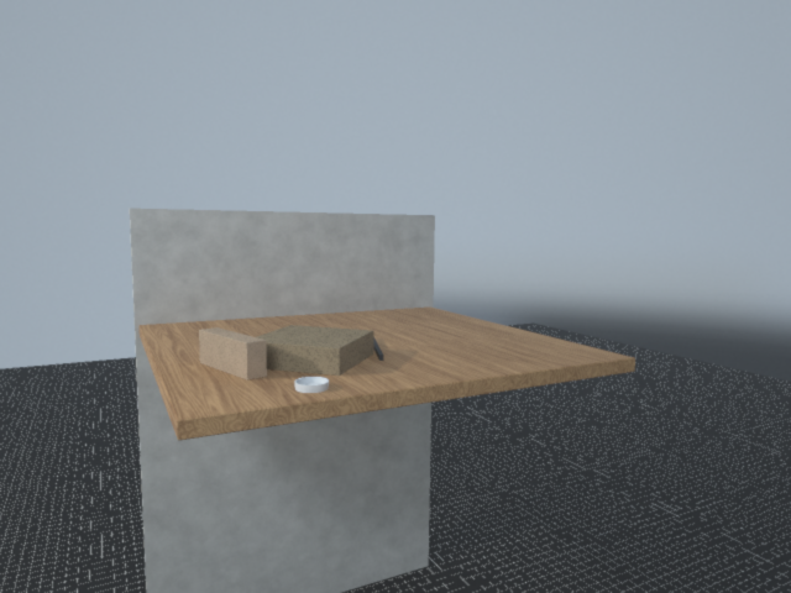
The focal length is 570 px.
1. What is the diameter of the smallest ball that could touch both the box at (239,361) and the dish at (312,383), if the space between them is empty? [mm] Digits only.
86
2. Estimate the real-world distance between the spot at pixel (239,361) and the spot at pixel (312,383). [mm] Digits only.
141
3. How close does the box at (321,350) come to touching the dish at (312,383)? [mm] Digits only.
59
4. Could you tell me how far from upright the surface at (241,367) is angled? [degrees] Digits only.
0
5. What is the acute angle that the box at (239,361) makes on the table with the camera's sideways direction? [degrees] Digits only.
44
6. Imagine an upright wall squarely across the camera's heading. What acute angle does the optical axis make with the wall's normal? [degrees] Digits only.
7
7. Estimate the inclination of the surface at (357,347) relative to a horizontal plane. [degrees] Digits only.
89
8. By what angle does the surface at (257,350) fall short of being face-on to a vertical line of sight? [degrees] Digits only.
90
